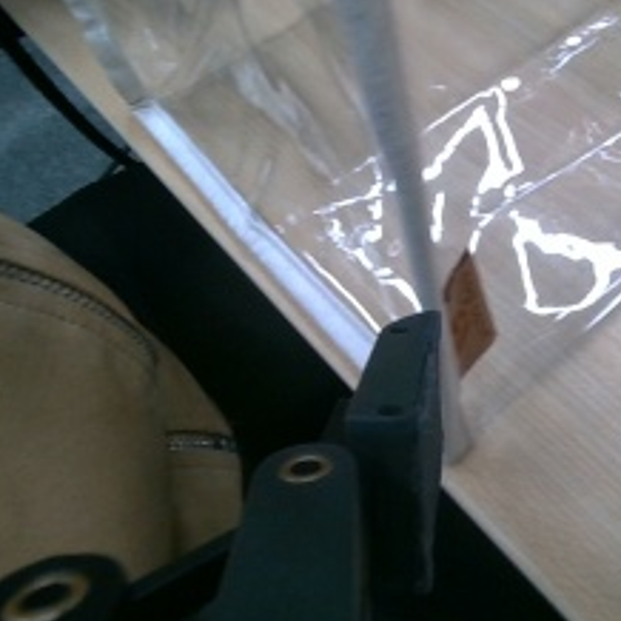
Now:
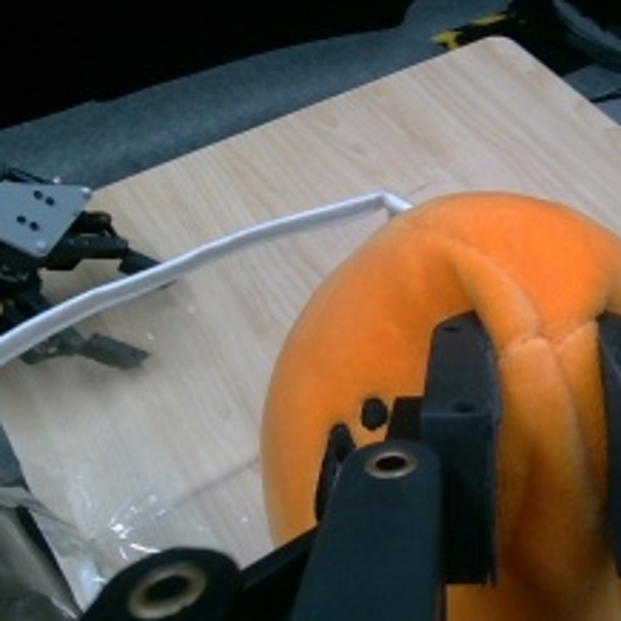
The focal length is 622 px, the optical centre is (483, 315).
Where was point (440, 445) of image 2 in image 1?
on the gripper
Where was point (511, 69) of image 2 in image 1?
out of view
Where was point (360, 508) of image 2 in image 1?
on the gripper
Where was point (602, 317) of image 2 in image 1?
moved
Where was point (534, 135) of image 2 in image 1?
out of view
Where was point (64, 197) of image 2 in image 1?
out of view
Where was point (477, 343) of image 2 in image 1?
on the gripper
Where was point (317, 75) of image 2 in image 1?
out of view
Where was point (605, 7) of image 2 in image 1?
out of view
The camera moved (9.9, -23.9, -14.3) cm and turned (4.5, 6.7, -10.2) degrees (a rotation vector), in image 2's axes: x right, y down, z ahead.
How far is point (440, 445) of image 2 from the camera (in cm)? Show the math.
Same point in image 1: it moves with the camera, so can't triangulate
Depth by eye ≈ 7.3 cm
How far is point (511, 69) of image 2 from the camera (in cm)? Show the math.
Same point in image 1: out of view, so can't triangulate
Depth by eye ≈ 69.0 cm
